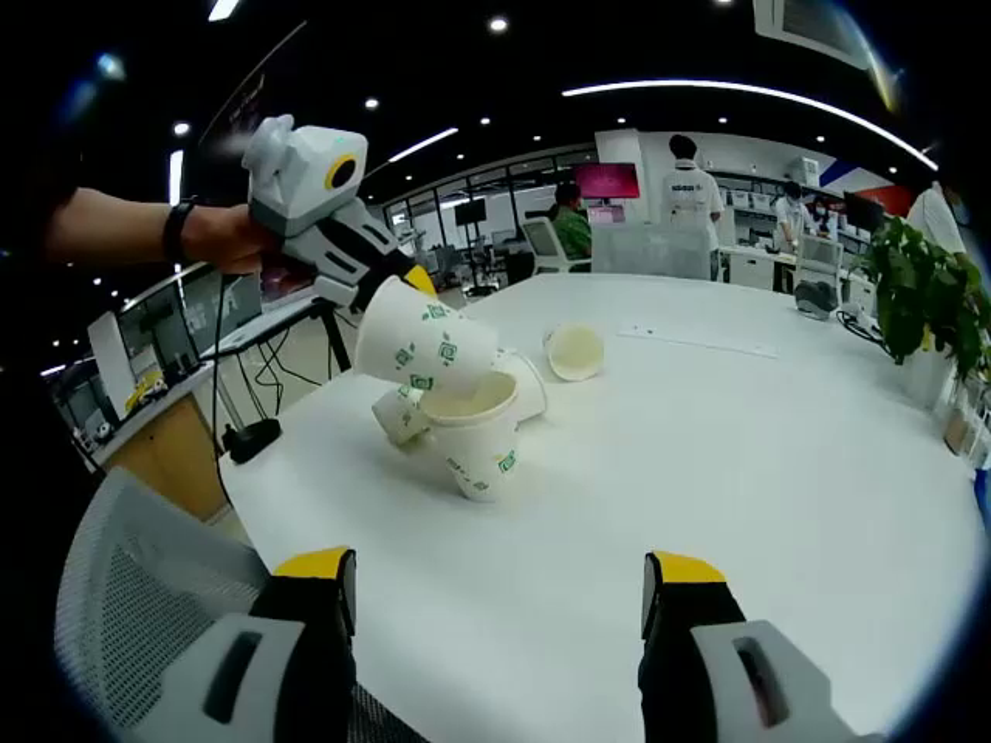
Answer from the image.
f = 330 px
Give your best guess for how wide the white paper cup near <573, 347> is.
[A] 7.5 cm
[B] 13.3 cm
Answer: A
the depth at the white paper cup near <573, 347>?
[A] 40.5 cm
[B] 66.3 cm
Answer: A
